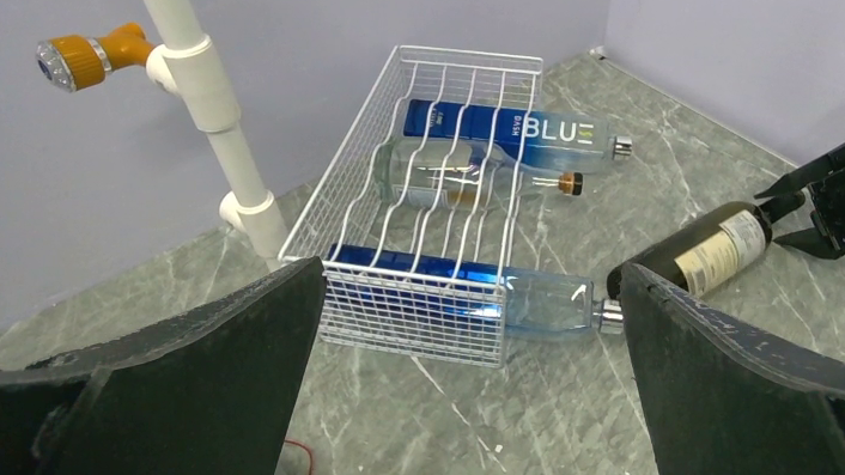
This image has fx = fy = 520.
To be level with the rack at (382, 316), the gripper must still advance 15.5 centimetres.
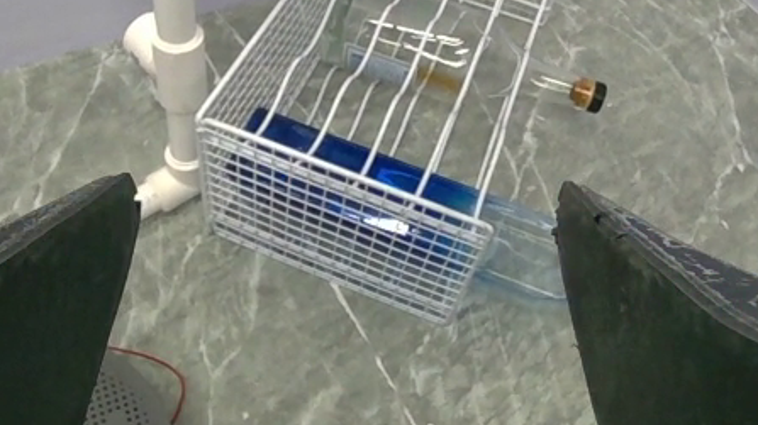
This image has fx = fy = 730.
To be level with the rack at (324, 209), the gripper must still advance 17.9 centimetres.
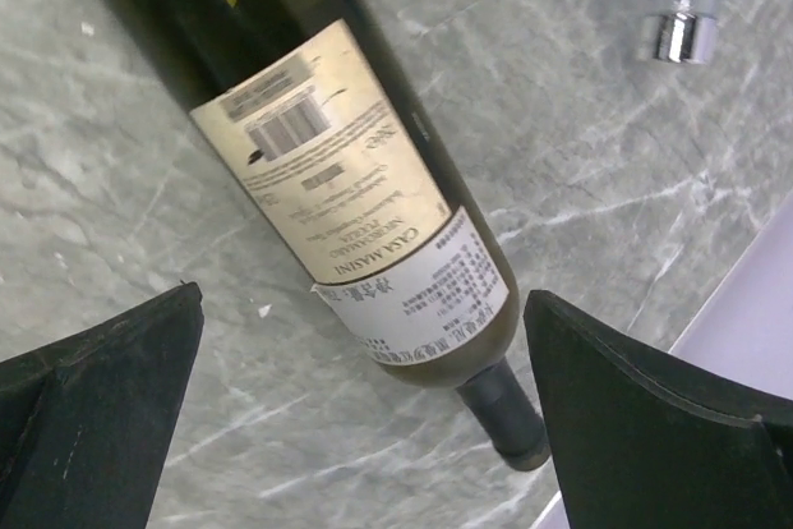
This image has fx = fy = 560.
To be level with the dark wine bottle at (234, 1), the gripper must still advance 6.8 centimetres.
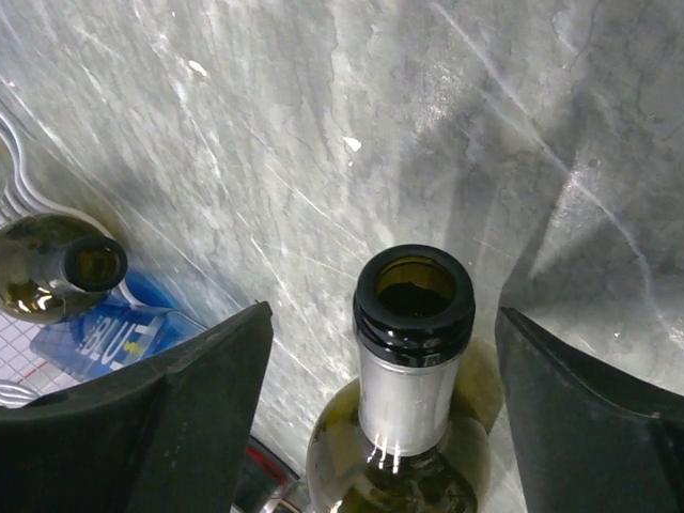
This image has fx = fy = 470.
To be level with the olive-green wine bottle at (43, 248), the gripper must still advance 9.9 centimetres.
